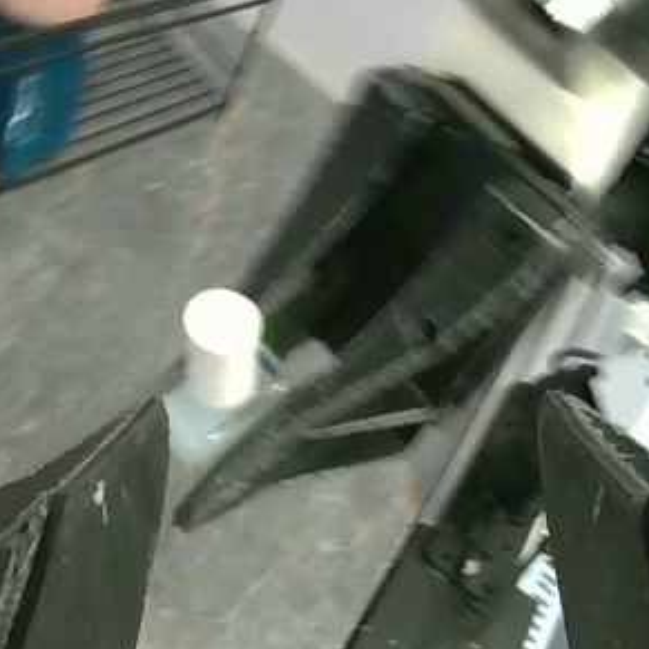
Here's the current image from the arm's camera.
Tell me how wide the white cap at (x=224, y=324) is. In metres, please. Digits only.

0.016

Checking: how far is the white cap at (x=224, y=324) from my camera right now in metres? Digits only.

0.191

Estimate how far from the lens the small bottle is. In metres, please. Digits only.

0.204

